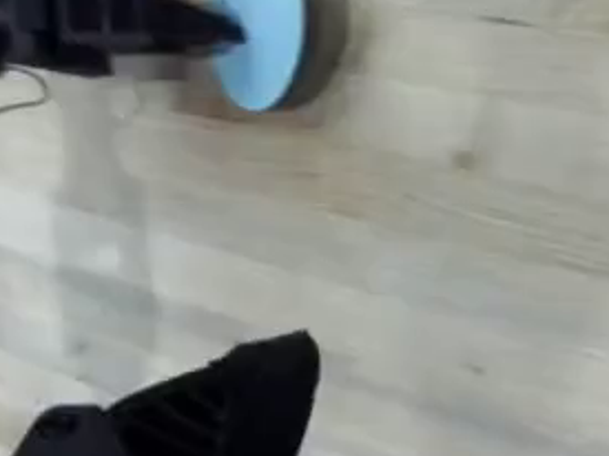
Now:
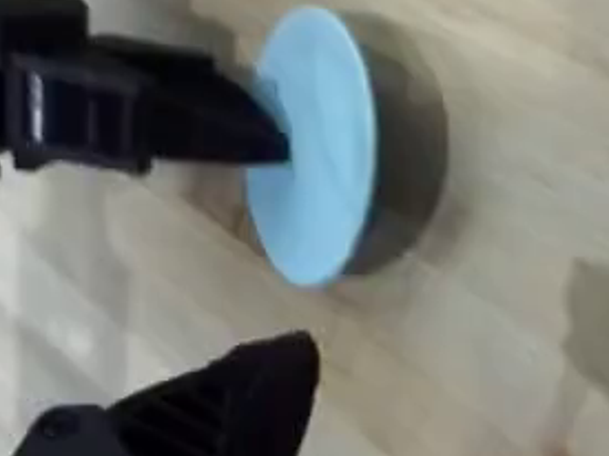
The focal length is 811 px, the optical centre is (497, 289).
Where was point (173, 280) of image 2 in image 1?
[176, 172]
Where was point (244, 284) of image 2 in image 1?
[229, 150]
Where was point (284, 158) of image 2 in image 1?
[243, 36]
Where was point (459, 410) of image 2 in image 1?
[392, 163]
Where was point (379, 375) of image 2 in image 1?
[335, 166]
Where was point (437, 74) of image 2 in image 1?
out of view
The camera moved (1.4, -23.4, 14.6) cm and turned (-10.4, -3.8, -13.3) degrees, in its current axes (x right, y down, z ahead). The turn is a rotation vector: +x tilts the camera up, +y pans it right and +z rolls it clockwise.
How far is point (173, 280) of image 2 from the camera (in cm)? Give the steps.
Same point in image 1: (176, 172)
Lens distortion: small
With the camera's turn undone = (176, 172) rotated by (10.4, 3.8, 13.3) degrees = (275, -46)
Shift in y = -46 − 280 = -326 px
Pixels from centre = -46 − 289 = -335 px
Depth = (focal length × move down − pixels from centre × move ahead) / shift = (811 × (-23.4) − (-335) × 14.6) / (-326) = (-18977.4 − (-4891)) / (-326) = -14086.4 / (-326) = 43.2 cm
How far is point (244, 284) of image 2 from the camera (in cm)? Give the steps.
Same point in image 1: (229, 150)
Lens distortion: small
With the camera's turn undone = (229, 150) rotated by (10.4, 3.8, 13.3) degrees = (332, -58)
Shift in y = -58 − 284 = -342 px
Pixels from centre = -58 − 289 = -347 px
Depth = (focal length × move down − pixels from centre × move ahead) / shift = (811 × (-23.4) − (-347) × 14.6) / (-342) = (-18977.4 − (-5066.2)) / (-342) = -13911.2 / (-342) = 40.7 cm
